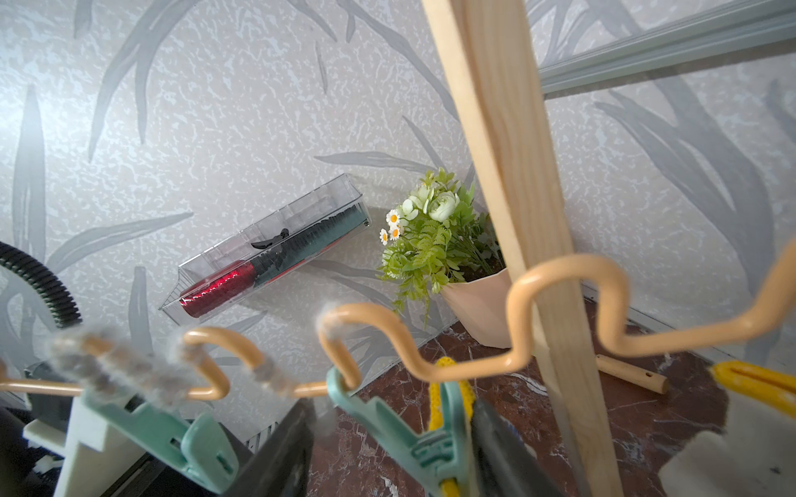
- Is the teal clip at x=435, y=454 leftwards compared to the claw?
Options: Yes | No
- No
